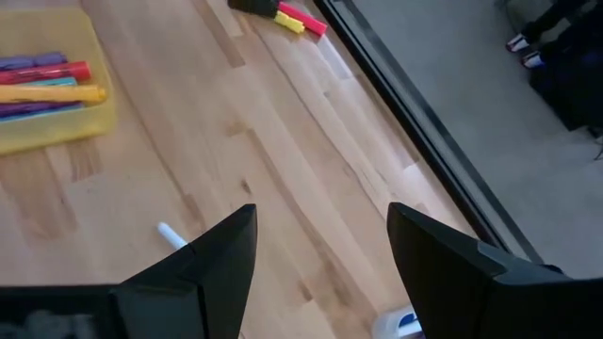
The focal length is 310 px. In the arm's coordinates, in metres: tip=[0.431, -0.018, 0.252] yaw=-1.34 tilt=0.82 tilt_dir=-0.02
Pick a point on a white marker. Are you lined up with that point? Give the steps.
White marker: pixel (174, 239)
Going straight down, the gripper lands at: (249, 279)
Error right in the image ≈ -0.082 m
Error up in the image ≈ 0.037 m
Image right, in the arm's axes = (cos(yaw), sin(yaw)) = (cos(-1.34), sin(-1.34)) = (0.229, -0.973)
Image up, in the arm's axes = (-sin(yaw), cos(yaw)) = (0.973, 0.229)
Move = error right × image right + error up × image up = -0.082 × (0.229, -0.973) + 0.037 × (0.973, 0.229) = (0.017, 0.088) m
Goal = tip + move = (0.431, -0.018) + (0.017, 0.088) = (0.448, 0.070) m
Length of the move = √(0.017² + 0.088²) = 0.090 m
Lined up (within 0.02 m)? 0.090 ≥ 0.02, so no
